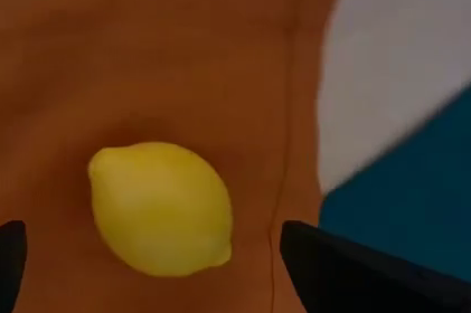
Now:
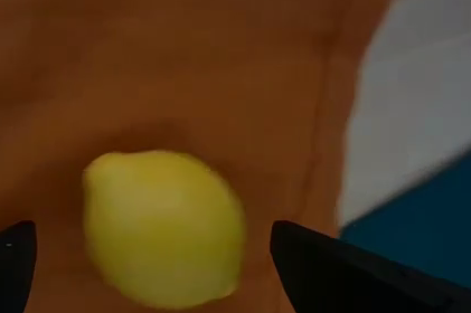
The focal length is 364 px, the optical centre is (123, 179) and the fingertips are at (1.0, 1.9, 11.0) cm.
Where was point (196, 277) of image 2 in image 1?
[190, 247]
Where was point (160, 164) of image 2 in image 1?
[149, 155]
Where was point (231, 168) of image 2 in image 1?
[215, 151]
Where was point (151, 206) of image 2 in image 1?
[146, 191]
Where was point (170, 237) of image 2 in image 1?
[164, 216]
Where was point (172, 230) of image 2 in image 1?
[165, 210]
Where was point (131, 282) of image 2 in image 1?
[136, 257]
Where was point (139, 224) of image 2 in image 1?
[137, 207]
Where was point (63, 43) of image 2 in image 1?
[59, 56]
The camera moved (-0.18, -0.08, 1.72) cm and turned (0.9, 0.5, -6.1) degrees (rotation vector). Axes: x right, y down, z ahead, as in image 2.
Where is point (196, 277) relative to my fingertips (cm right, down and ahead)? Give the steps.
In image 1: (190, 247)
Lens distortion: small
Corrected for the turn = (190, 247) rotated by (-0.9, -0.5, 6.1) degrees = (179, 259)
Shift in y = 259 - 277 = -18 px
Pixels from centre = 259 - 179 = 80 px
Depth = (focal length * move down - pixels from centre * move ahead) / shift = (364 * (-0.08) - 80 * 1.72) / (-18) = (-29.12 - 137.6) / (-18) = -166.72 / (-18) = 9.3 cm
Right of the camera = (x - centre x) * depth / focal length = (196 - 123) * 9.3 / 364 = 1.9 cm
Down from the camera = (y - centre y) * depth / focal length = (277 - 179) * 9.3 / 364 = 2.5 cm
From the fingertips = (right, down, depth) - fingertips = (1.9, 2.5, 9.3) - (1.0, 1.9, 11.0) = (0.9, 0.6, -1.7) cm
Is that point where the fingertips would close? yes
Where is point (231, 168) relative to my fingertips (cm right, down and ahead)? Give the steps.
In image 1: (215, 151)
Lens distortion: small
Corrected for the turn = (215, 151) rotated by (-0.9, -0.5, 6.1) degrees = (214, 167)
Shift in x = 214 - 231 = -17 px
Pixels from centre = 214 - 123 = 91 px
Depth = (focal length * move right - pixels from centre * move ahead) / shift = (364 * (-0.18) - 91 * 1.72) / (-17) = (-65.52 - 156.52) / (-17) = -222.04 / (-17) = 13.1 cm
Right of the camera = (x - centre x) * depth / focal length = (231 - 123) * 13.1 / 364 = 3.9 cm
Down from the camera = (y - centre y) * depth / focal length = (168 - 179) * 13.1 / 364 = -0.4 cm
From the fingertips = (right, down, depth) - fingertips = (3.9, -0.4, 13.1) - (1.0, 1.9, 11.0) = (2.9, -2.3, 2.1) cm
Is that point where the fingertips would close? no
